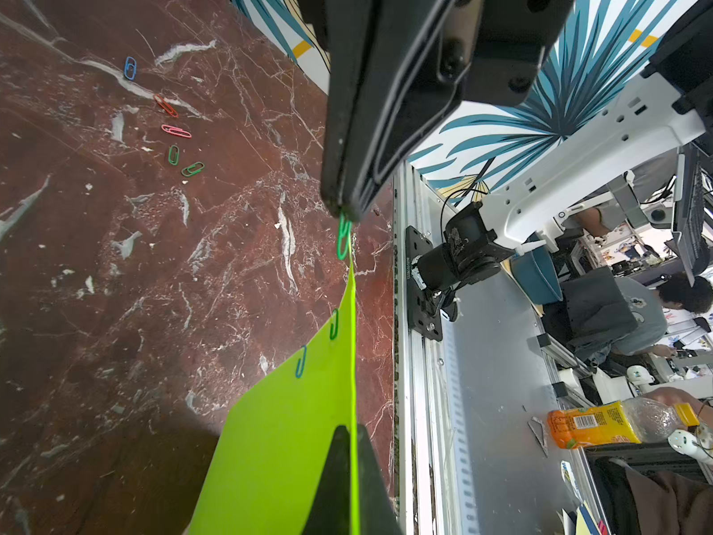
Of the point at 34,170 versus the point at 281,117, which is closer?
the point at 34,170

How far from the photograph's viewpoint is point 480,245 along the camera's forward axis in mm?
405

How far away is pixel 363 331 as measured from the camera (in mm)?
373

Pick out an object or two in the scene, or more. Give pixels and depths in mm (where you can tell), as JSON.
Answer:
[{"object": "green paperclip", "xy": [342, 241]}, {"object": "worktop", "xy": [61, 277], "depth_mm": 196}, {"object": "lime sheet", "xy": [284, 440]}]

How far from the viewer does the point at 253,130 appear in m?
0.389

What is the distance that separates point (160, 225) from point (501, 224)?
0.377 meters

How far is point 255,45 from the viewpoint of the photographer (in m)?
0.478

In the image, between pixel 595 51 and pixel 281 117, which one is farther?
pixel 595 51

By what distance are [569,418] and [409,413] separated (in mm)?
407

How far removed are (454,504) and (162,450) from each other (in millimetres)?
323

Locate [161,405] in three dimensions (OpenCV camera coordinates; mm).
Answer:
(-136, 89, 205)

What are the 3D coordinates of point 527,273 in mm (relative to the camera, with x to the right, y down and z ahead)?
(467, 16, 829)

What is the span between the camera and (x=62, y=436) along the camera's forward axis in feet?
0.550

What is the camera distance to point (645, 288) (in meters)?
2.164

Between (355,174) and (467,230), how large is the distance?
37.4cm

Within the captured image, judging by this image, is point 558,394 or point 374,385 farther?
point 558,394

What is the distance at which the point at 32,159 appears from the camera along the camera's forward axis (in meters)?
0.211

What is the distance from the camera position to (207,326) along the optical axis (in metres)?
0.248
